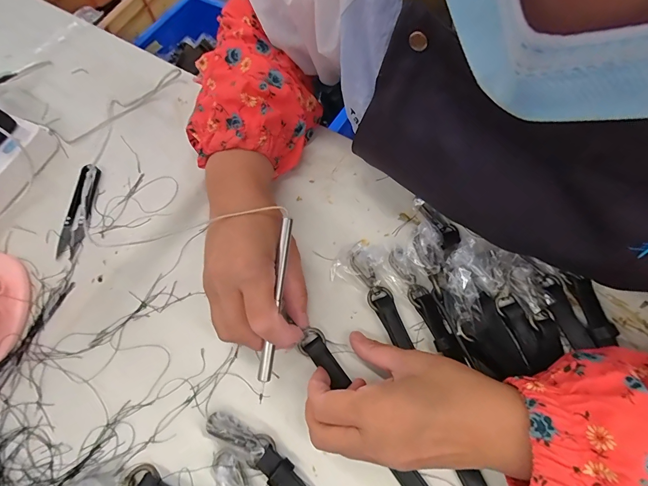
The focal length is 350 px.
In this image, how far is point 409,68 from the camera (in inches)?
8.89

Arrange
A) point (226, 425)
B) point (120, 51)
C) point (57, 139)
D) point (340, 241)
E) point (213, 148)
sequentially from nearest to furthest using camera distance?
1. point (226, 425)
2. point (213, 148)
3. point (340, 241)
4. point (57, 139)
5. point (120, 51)

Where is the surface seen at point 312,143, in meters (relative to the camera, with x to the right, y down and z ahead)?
(-0.012, -0.106, 0.368)

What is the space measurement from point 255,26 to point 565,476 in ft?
1.341

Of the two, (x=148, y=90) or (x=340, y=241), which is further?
(x=148, y=90)

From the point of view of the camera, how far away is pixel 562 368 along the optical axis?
0.736 feet

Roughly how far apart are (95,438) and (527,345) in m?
0.352

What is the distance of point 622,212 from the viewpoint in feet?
0.626

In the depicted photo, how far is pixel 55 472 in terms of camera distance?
0.265 metres

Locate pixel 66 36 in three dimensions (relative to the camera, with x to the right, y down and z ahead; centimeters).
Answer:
(-32.5, -26.1, 43.5)

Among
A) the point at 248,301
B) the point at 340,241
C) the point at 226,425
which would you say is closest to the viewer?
the point at 248,301

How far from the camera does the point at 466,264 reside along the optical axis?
0.940 ft

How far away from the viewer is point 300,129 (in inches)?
13.03

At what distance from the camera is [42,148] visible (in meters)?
0.361

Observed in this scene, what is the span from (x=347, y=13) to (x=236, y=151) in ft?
0.431

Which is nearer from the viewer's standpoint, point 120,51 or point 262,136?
point 262,136

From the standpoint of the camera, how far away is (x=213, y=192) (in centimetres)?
29.8

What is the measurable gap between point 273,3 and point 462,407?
1.105 ft

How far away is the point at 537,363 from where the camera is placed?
0.894ft

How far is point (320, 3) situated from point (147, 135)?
245 mm

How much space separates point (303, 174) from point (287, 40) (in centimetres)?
12.2

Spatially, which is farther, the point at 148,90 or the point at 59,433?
the point at 148,90

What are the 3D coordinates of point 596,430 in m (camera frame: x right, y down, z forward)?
(0.147, 0.101, 0.187)
